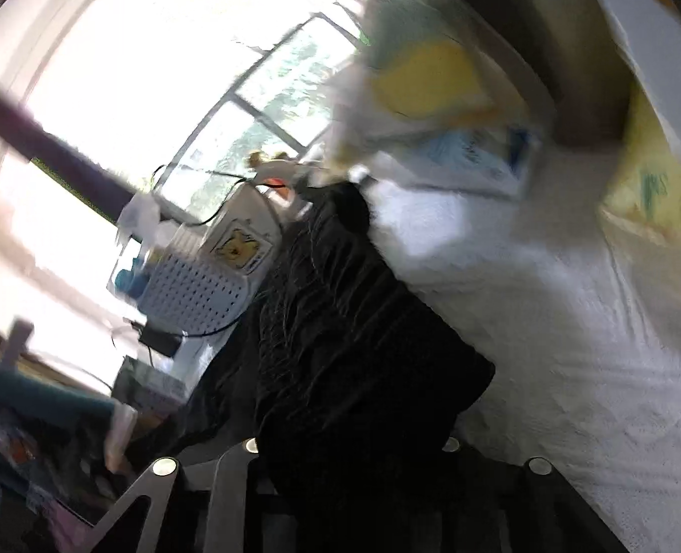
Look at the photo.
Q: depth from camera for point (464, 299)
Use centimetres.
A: 12.6
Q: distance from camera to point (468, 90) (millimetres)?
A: 115
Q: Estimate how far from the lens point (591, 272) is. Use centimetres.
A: 8.4
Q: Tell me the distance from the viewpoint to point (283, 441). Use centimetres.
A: 7.8
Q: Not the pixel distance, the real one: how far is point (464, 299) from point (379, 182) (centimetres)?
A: 14.9
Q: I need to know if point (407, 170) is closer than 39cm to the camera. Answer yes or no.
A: Yes
